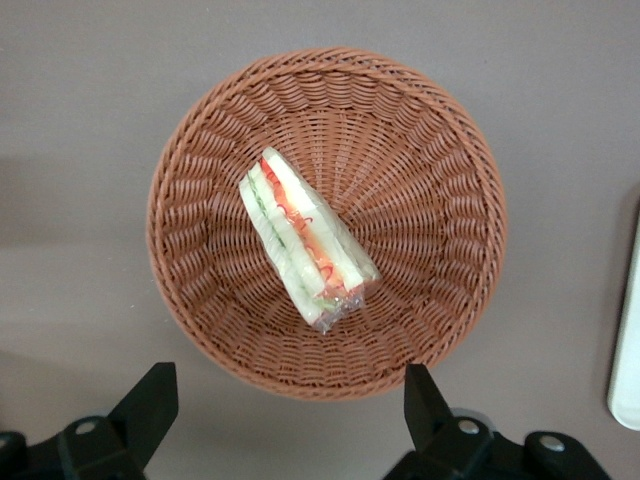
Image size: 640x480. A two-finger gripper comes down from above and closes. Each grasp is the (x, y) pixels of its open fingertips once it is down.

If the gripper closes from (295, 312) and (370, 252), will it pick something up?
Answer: Yes

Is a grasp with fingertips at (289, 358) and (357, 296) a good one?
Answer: No

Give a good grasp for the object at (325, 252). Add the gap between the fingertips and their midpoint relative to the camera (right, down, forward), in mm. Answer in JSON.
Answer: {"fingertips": [[281, 305], [365, 238]], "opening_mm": 75, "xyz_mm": [0, 19, 268]}

